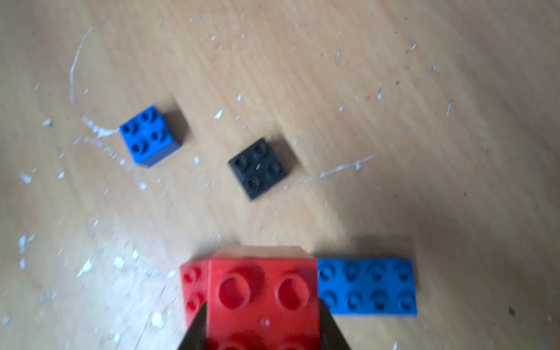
I'm checking: the point at (216, 67) further than 0.49 metres from the camera?
=> No.
Distance of the point at (146, 140) from the lens? Reply in plain English.
=> About 0.19 metres from the camera.
Not the pixel distance, the real one: how far is the point at (410, 306) from the point at (115, 321)? Reply in plain English.
=> 0.20 metres or so.
Compute the depth of the point at (115, 321) in camera coordinates. Reply in plain English.
=> Maybe 0.19 metres.
I'd like the distance from the camera to the point at (544, 286). Reply in plain English.
=> Close to 0.20 metres.
distance from the point at (216, 67) to the point at (341, 129)? Reply in plain English.
=> Straight line: 0.11 metres.
Is distance camera to the point at (256, 52) smaller than 0.11 metres?
=> No.
